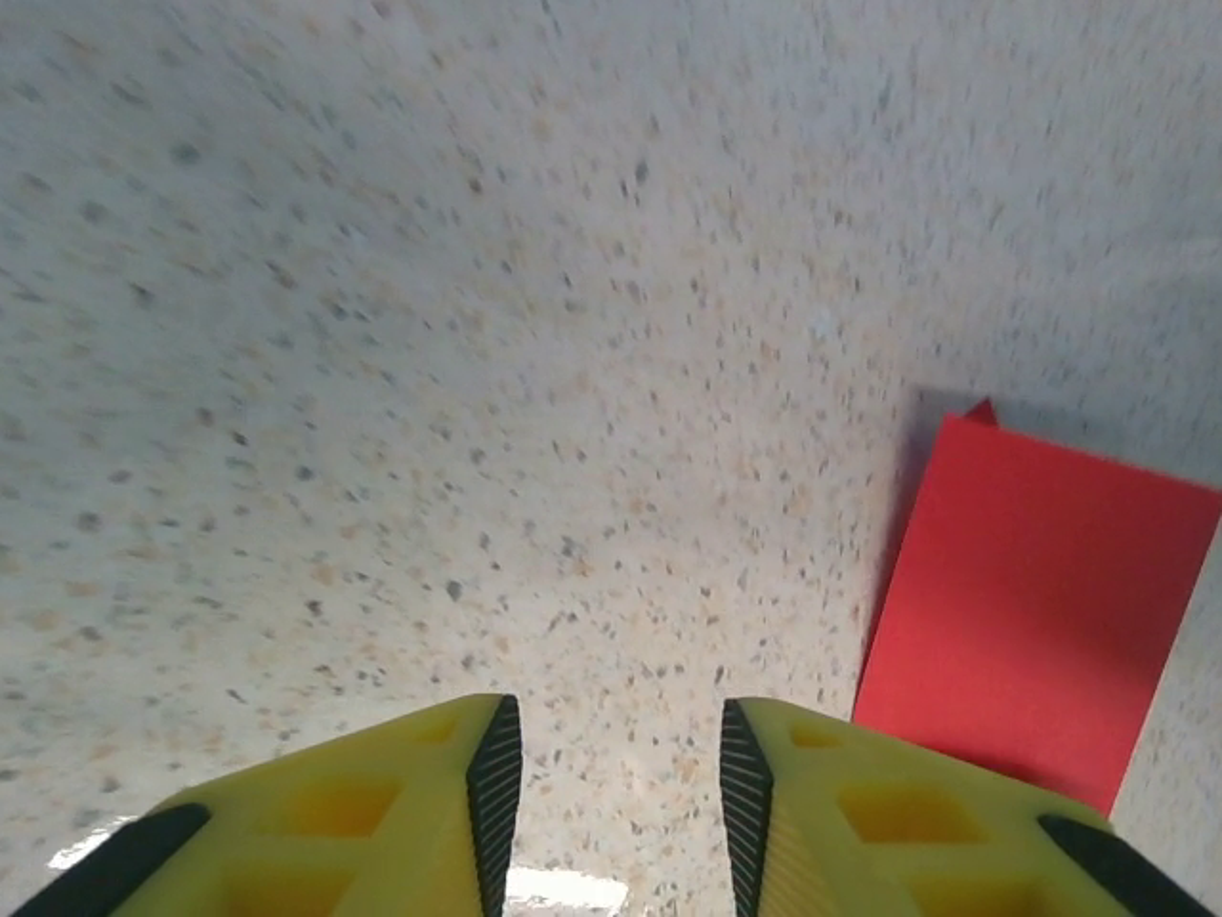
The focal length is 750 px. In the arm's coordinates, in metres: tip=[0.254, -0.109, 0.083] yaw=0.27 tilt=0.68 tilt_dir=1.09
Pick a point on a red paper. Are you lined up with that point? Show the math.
Red paper: at (1051, 562)
Going straight down, the gripper lands at: (456, 618)
Error right in the picture ≈ 0.163 m
Error up in the picture ≈ 0.005 m
Picture right, in the arm's axes = (cos(yaw), sin(yaw)) = (cos(0.27), sin(0.27)) = (0.964, 0.267)
Picture up, in the arm's axes = (-sin(yaw), cos(yaw)) = (-0.267, 0.964)
Move = error right × picture right + error up × picture up = 0.163 × (0.964, 0.267) + 0.005 × (-0.267, 0.964) = (0.156, 0.048) m
New position = tip + move = (0.254, -0.109) + (0.156, 0.048) = (0.410, -0.061) m
Distance to move = √(0.156² + 0.048²) = 0.163 m
Lined up (within 0.02 m)? 0.163 ≥ 0.02, so no
